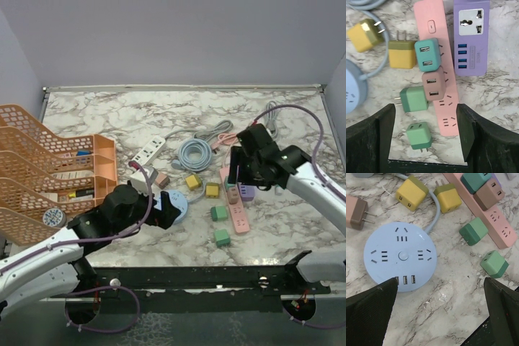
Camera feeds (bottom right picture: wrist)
- Figure out whether the blue hub at pixel <399, 257> or the green cube at pixel <494, 263> is nearer the camera. Answer in a sentence.
- The blue hub is closer to the camera.
- Roughly how far is the blue hub at pixel <399, 257> from the green cube at pixel <494, 263> in the actual scene? Answer in a sentence.
- My estimate is 18.1 cm.
- For my lab report, what is the width of the green cube at pixel <494, 263>? Answer in a sentence.
- It measures about 5.1 cm.
